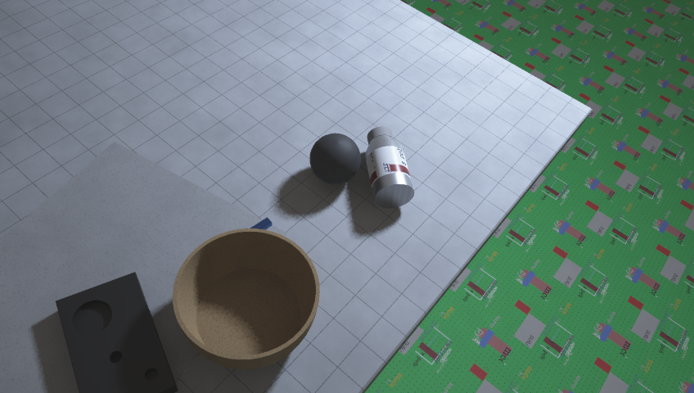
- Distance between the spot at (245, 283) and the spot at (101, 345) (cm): 13.4 centimeters
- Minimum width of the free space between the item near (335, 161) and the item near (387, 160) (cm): 0.9 centimeters
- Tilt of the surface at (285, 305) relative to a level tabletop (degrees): 0 degrees
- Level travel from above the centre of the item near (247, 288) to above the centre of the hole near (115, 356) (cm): 11.6 centimeters
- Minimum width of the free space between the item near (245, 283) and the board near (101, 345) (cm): 2.2 centimeters
